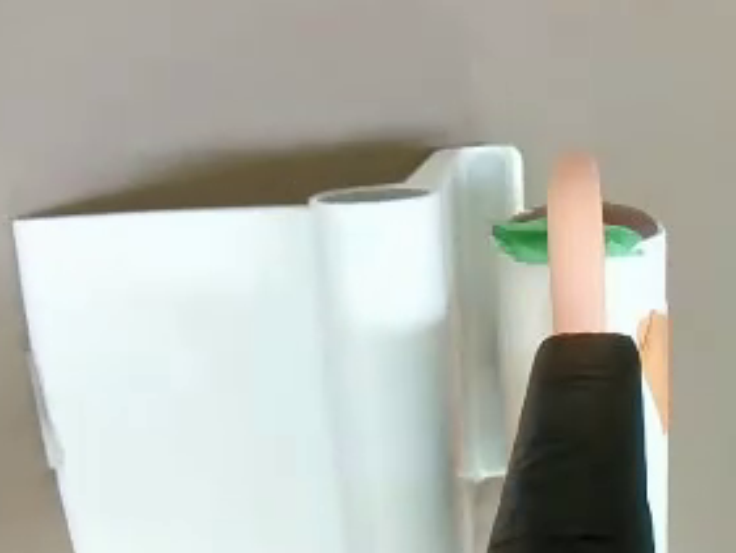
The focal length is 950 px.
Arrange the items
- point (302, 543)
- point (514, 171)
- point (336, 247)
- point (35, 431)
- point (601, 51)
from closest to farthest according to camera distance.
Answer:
point (336, 247) < point (302, 543) < point (35, 431) < point (514, 171) < point (601, 51)

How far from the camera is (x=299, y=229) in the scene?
202mm

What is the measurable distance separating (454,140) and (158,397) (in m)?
0.121

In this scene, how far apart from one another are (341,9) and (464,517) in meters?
0.146

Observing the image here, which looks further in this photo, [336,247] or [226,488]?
[226,488]

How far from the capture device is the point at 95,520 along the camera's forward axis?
0.239 m

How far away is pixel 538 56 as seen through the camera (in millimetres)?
296

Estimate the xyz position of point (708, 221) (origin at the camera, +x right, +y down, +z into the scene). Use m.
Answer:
(0.127, -0.023, 0.343)

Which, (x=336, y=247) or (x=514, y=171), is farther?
(x=514, y=171)

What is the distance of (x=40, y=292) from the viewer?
229mm

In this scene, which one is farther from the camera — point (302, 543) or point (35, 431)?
point (35, 431)

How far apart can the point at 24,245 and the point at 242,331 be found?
6.4 cm

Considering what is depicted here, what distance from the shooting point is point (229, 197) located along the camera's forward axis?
25.6cm

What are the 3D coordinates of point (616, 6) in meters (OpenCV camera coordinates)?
(0.081, -0.093, 0.308)

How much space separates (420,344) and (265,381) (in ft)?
0.146

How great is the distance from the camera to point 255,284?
20.8 cm

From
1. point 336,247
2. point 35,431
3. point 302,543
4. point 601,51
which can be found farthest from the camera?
point 601,51

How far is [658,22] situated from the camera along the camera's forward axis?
31.7cm

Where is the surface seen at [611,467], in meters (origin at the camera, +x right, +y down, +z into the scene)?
(0.031, 0.024, 0.117)

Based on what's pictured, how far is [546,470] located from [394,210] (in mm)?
73

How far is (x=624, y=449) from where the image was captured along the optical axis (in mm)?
123

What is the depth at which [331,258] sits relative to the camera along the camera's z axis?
18.4cm

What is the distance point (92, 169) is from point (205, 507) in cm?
9.0
